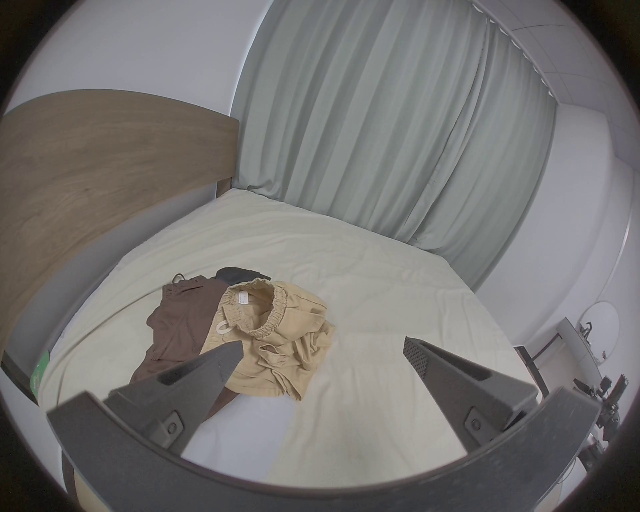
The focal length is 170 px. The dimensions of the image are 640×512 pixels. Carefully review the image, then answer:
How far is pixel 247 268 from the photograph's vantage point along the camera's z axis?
0.538 m

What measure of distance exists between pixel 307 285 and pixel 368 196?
959 millimetres

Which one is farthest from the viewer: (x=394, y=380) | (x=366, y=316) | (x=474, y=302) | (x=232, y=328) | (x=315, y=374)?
(x=474, y=302)

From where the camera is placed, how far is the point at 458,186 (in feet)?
3.633

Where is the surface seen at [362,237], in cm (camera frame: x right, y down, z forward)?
(28.4, -12.6, 113.7)

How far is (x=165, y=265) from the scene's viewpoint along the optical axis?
0.400 m

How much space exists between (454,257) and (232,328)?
6.450 feet

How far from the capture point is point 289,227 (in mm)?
887

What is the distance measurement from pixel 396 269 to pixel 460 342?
1.606ft

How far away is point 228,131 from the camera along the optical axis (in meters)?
0.808

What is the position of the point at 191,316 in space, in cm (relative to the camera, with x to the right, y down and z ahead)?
(-26.3, 12.4, 29.4)

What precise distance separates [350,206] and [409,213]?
0.493m

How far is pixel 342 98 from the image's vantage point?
0.860 metres

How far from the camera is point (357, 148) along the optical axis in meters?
1.053

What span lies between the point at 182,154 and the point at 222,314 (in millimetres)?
691

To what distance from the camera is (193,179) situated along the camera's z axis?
664 mm

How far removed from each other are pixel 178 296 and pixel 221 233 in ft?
1.225

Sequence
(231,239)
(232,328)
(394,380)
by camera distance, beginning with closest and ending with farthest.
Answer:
(232,328), (394,380), (231,239)

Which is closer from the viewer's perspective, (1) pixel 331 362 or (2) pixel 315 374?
(2) pixel 315 374

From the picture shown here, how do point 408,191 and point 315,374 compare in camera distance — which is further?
point 408,191

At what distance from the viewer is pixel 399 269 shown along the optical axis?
0.927 metres

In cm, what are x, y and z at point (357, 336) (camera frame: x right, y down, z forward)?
(10.8, 23.0, 46.2)

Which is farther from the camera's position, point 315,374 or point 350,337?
point 350,337
